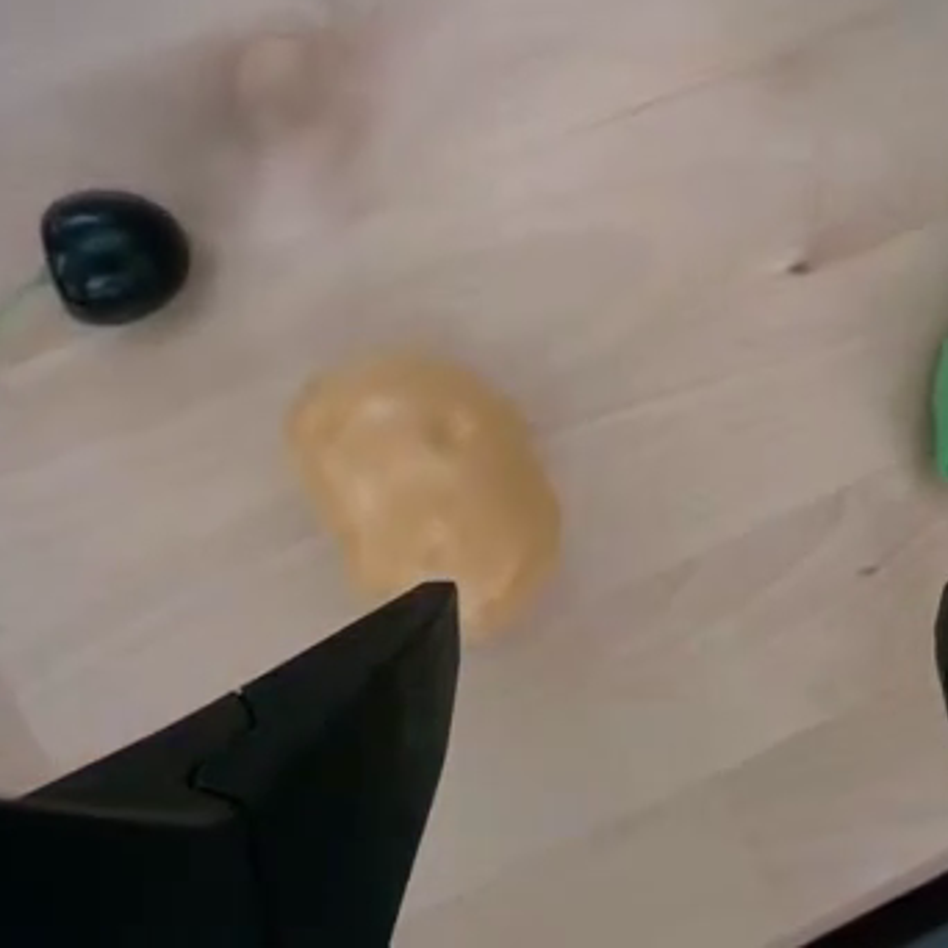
<question>How far is the tan lumpy toy potato @ (411, 444) displaced vertically from the end effector's aim, in the end effector frame in cm?</question>
<answer>Up 0.7 cm</answer>
<question>If the end effector travels 2.6 cm straight along where it's pointed, does it stop short of the tan lumpy toy potato @ (411, 444)? (Y/N)</question>
<answer>Y</answer>
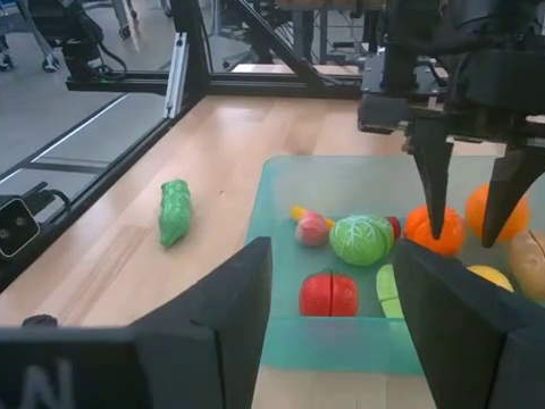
<question>If the end effector travels 10 cm straight along where it's pointed, does it stop short of the pink round fruit @ (312, 227)? (Y/N)</question>
<answer>Y</answer>
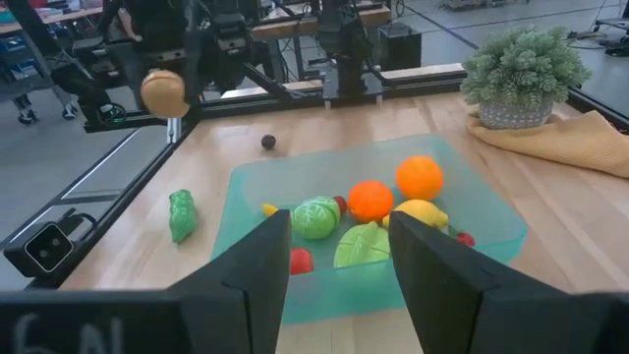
<question>If the end effector travels 70 cm straight along where it's pointed, does it stop short of the tan cloth @ (580, 142)? (Y/N)</question>
<answer>N</answer>
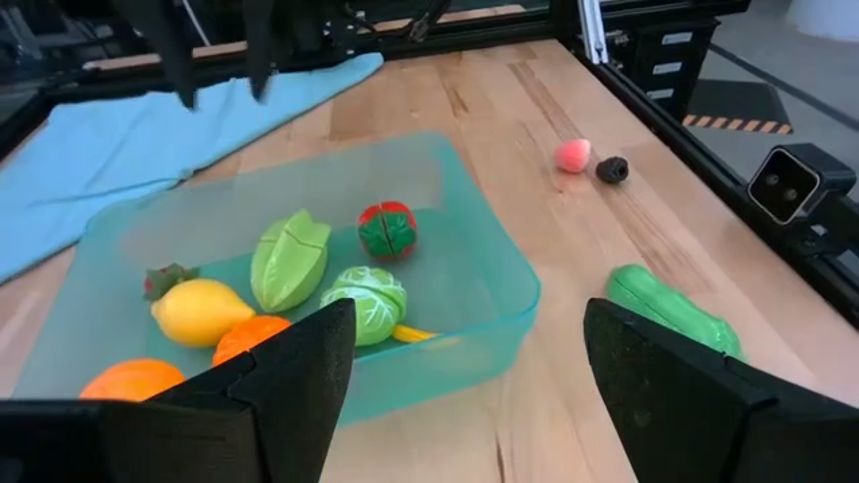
<question>If the end effector travels 9 cm straight along where it's pointed, does it stop short of the translucent teal-green plastic container @ (195, 227)? (Y/N)</question>
<answer>Y</answer>
